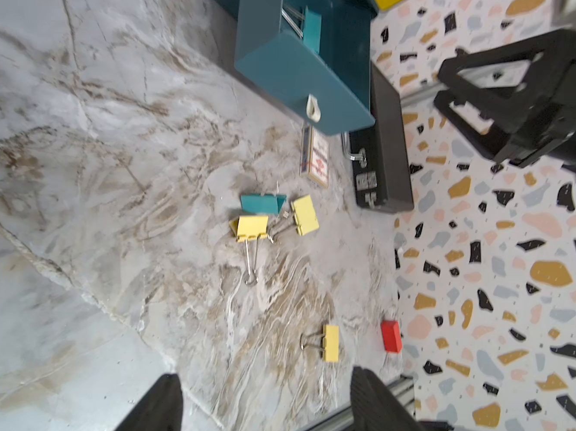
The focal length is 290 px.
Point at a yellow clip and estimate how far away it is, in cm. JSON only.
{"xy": [303, 205], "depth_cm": 43.4}
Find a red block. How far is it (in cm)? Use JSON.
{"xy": [392, 342], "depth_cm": 62.9}
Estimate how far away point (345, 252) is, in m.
0.557
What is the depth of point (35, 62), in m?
0.215
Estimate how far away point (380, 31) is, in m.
0.676
